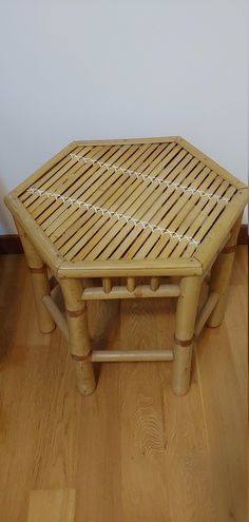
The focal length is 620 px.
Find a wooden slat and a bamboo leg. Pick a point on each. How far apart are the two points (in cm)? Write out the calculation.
Wooden slat: pixel (103, 220), depth ≈ 125.2 cm
Bamboo leg: pixel (185, 333), depth ≈ 129.1 cm
Difference in the image plane ≈ 28.5 cm
Depth difference = 129.1 − 125.2 = 3.9 cm
Distance = √(difference in the image plane² + depth difference²) = √(28.5² + 3.9²) = 28.8 cm
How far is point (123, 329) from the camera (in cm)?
161.3
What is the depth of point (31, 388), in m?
1.486
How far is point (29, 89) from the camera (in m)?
1.471
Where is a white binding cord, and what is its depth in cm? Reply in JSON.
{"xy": [111, 214], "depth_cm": 126.5}
